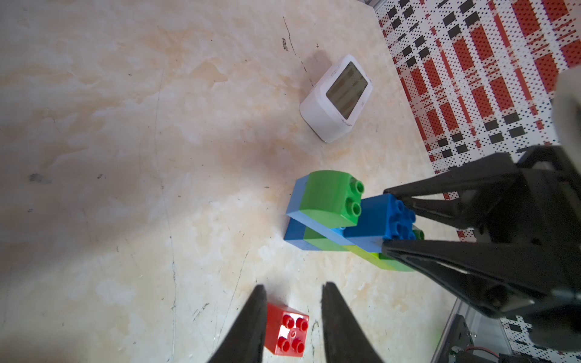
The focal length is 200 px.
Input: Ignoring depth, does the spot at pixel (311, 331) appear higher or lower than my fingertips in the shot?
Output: lower
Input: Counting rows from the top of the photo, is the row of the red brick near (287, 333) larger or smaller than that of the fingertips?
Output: larger
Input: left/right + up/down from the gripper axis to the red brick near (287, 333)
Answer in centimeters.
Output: left by 0.5, down by 11.0
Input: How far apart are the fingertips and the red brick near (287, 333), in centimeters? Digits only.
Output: 11.9
